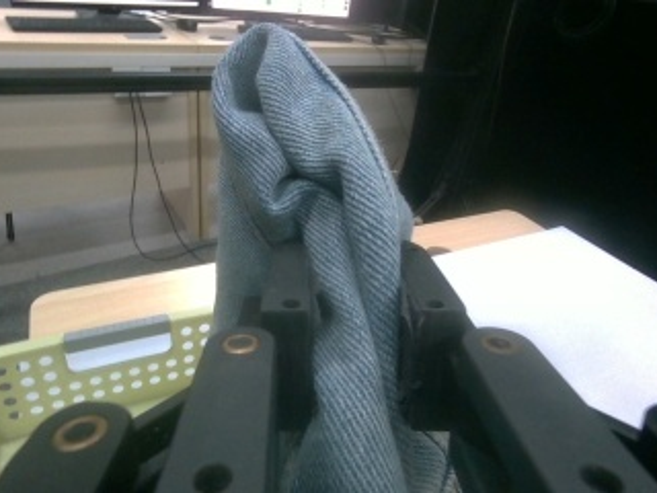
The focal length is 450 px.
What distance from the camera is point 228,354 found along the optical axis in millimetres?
67

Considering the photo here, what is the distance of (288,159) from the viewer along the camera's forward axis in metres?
0.093

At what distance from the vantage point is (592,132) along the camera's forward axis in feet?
4.026

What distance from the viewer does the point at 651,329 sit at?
0.569 m

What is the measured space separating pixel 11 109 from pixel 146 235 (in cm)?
60.4

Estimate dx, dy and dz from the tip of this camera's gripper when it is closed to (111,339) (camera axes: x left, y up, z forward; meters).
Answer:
(0.169, -0.065, 0.216)

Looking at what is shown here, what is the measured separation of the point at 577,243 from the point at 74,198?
1.312 meters

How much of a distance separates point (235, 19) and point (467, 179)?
1075 millimetres

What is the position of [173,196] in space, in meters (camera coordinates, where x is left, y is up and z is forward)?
(0.559, 0.181, 1.566)

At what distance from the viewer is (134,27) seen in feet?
4.339

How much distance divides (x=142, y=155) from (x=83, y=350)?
1169 millimetres

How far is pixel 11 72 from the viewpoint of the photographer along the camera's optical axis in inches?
39.99

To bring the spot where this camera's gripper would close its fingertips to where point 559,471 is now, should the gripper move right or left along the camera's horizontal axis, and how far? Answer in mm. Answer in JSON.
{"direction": "right", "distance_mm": 22}

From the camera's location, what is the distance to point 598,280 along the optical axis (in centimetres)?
64.6

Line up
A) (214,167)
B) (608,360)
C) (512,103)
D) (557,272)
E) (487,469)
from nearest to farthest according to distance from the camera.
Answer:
(487,469) → (608,360) → (557,272) → (512,103) → (214,167)

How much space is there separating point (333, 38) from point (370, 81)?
0.262 m

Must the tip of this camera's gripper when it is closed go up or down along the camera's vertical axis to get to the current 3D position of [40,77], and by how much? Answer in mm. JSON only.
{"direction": "up", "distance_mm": 419}

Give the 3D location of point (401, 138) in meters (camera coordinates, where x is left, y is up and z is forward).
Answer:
(-0.313, 0.467, 1.950)

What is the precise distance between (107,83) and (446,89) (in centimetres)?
108.7

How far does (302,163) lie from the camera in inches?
3.62

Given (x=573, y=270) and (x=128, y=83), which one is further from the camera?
(x=128, y=83)

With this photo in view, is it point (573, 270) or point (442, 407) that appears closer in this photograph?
point (442, 407)

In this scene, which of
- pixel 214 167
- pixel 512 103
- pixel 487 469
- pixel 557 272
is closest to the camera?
pixel 487 469

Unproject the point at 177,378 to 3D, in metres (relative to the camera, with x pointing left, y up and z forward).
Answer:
(0.130, -0.114, 0.374)

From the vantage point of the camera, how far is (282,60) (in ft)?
0.311

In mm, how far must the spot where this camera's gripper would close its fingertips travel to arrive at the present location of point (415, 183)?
1753

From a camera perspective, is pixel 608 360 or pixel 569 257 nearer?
pixel 608 360
